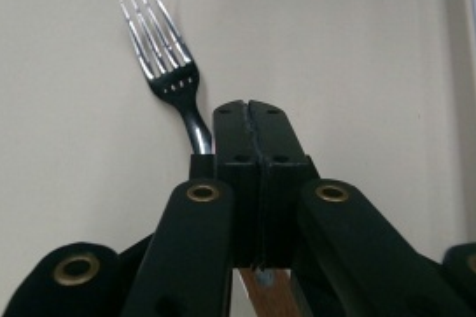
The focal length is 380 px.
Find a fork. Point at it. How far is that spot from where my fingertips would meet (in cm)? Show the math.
Where the fingertips would meet: pixel (254, 155), depth: about 11.2 cm
Fork: pixel (170, 70), depth: about 17.8 cm
Forward = object depth - fingertip depth = 17.8 - 11.2 = 6.6 cm
Right of the fingertips: about -3.3 cm
Down from the fingertips: about -3.8 cm
Straight-line distance = sqrt(forward^2 + right^2 + down^2) = sqrt(6.6^2 + (-3.3)^2 + (-3.8)^2) = 8.3 cm
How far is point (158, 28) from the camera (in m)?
0.193
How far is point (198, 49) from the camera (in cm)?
18.3
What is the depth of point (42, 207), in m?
0.162
